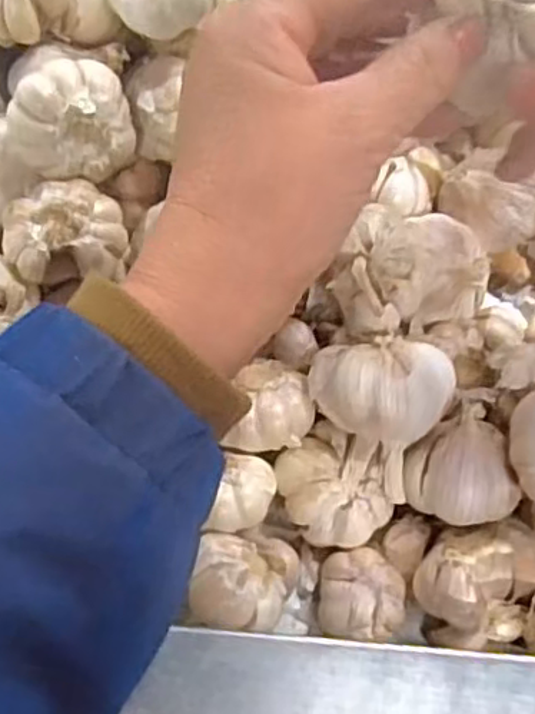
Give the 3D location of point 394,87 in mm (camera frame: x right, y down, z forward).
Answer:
(35, -75, 225)

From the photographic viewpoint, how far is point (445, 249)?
343 mm

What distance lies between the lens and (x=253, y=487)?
0.310m

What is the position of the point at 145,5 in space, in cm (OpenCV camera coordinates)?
(-4.4, -12.7, 28.6)

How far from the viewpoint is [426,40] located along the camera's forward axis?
0.231 metres

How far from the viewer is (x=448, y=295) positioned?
0.345 meters

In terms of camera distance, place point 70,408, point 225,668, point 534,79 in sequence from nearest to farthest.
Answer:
point 70,408 → point 534,79 → point 225,668

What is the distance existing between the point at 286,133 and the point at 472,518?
0.556ft

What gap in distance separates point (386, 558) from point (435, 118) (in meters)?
0.170

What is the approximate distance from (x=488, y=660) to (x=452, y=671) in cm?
1.3

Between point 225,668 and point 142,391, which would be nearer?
point 142,391

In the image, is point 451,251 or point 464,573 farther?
point 451,251

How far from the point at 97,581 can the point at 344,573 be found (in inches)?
5.34

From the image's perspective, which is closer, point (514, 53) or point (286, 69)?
point (286, 69)

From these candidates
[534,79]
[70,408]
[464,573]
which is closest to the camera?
[70,408]

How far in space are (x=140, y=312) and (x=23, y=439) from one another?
0.044m

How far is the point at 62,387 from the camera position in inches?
7.93

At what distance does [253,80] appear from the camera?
215mm

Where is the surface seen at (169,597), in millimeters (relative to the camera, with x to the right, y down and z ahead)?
(-29, 70, 233)

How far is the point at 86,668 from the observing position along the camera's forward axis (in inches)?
8.37

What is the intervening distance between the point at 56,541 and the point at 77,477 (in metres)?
0.016

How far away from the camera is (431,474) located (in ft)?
1.028

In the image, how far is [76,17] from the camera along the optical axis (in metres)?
0.311
